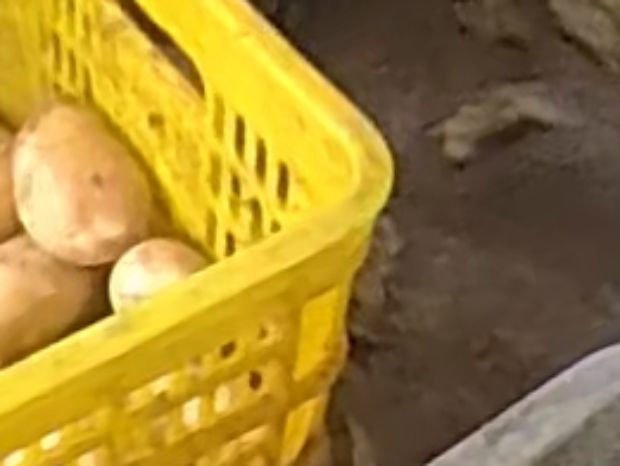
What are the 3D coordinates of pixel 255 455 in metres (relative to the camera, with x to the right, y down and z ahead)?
(-0.024, 0.099, 0.701)

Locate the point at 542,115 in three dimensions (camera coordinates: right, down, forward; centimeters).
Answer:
(15.9, -8.1, 110.7)

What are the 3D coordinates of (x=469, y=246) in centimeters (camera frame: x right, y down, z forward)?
(10.5, 0.9, 105.9)

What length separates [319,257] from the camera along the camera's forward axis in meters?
0.60

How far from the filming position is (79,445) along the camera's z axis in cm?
59.4

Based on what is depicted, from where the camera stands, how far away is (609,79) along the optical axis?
3.716ft

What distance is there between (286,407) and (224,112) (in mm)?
138

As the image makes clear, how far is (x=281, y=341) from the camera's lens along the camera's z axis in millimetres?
636

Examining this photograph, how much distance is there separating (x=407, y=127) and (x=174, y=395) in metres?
0.52

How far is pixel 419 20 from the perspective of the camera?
46.73 inches

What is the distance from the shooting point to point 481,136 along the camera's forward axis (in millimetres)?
1104

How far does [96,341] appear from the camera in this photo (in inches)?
21.41

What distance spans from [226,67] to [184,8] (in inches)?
1.63

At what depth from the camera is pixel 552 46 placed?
1185mm

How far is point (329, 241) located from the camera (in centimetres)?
60.2
